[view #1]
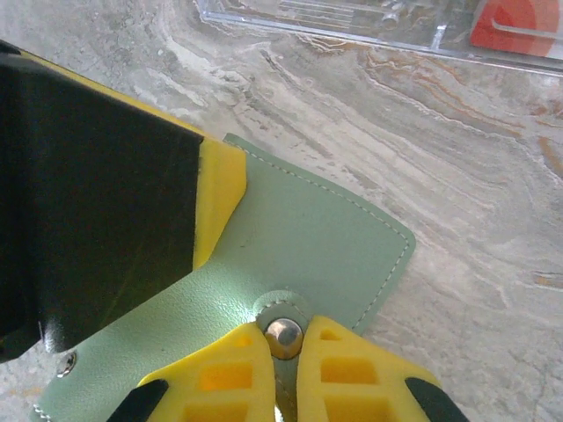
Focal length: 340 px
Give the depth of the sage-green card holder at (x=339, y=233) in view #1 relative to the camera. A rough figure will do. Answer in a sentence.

It's about 12 centimeters away.

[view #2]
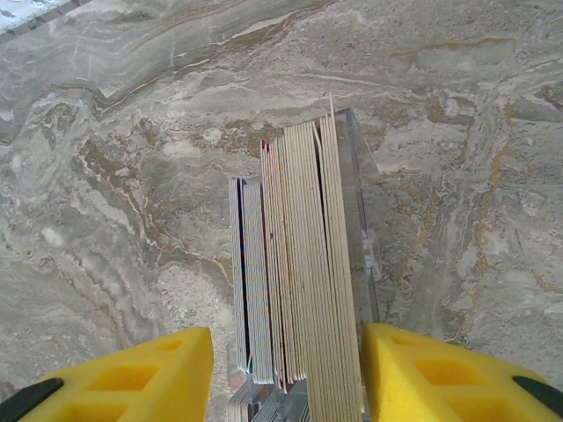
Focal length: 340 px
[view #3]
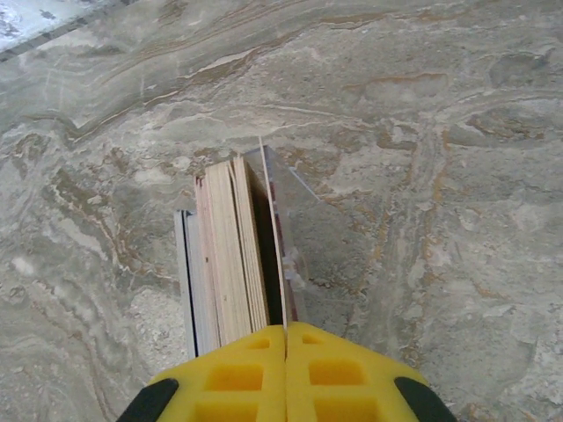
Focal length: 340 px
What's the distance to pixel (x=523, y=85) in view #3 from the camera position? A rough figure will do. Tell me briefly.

Approximately 21 centimeters.

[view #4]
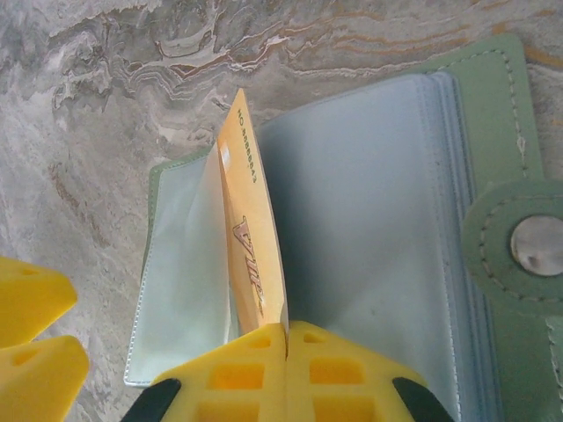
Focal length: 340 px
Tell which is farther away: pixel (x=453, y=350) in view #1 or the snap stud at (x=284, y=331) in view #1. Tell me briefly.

pixel (x=453, y=350) in view #1

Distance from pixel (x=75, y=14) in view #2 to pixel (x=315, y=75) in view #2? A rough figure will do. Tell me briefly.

About 31 centimeters apart.

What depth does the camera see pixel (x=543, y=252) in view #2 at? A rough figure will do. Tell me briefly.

Depth: 17 centimeters.

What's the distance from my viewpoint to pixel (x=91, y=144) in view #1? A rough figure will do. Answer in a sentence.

It's about 6 centimeters away.

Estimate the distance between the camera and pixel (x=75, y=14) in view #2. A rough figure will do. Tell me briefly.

About 37 centimeters.

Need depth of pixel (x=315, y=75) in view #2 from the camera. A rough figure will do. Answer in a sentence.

I'd estimate 24 centimeters.

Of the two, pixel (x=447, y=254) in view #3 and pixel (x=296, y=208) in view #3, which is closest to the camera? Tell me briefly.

Pixel (x=447, y=254) in view #3, by the look of it.

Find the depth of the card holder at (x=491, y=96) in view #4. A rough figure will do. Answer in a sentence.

It's roughly 9 centimeters from the lens.

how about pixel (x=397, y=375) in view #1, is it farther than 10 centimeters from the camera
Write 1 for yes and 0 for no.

0

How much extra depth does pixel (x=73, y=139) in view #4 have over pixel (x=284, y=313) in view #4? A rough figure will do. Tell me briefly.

Roughly 16 centimeters farther from the camera.

